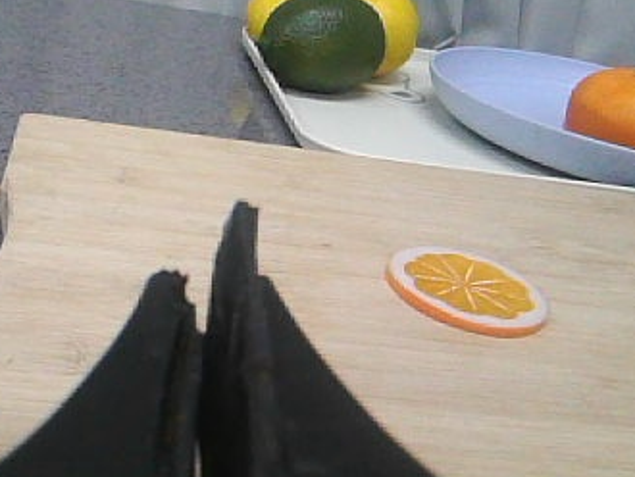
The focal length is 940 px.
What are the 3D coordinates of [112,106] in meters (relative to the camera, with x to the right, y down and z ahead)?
(-0.112, -0.071, 0.504)

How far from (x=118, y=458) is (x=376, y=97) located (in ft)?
1.855

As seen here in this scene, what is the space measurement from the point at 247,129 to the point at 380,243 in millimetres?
160

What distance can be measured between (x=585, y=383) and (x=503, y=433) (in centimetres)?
5.1

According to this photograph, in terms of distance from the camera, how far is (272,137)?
0.515 meters

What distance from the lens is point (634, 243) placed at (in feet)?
1.466

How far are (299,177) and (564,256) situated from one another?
11.6cm

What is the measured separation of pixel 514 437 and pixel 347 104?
0.345 meters

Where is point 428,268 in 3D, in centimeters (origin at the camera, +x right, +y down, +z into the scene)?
(4.1, 1.1, 36.2)

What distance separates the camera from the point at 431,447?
269mm

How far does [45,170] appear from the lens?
371mm

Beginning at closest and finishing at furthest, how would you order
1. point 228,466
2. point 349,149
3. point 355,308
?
1. point 228,466
2. point 355,308
3. point 349,149

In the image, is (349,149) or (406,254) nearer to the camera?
(406,254)

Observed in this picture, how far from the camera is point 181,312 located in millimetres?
108

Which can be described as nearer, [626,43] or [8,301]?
[8,301]

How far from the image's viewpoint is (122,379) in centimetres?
8.9

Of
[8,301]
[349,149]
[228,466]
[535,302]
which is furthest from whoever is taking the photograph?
[349,149]

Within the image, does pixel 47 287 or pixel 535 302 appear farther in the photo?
pixel 535 302

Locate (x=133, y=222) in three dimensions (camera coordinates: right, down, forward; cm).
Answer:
(-6.8, -0.6, 34.7)

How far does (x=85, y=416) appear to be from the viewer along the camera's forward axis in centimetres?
8.1

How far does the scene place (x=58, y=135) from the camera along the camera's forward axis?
405mm

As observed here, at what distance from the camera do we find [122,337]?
0.330 ft

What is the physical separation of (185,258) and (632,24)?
25.30 inches
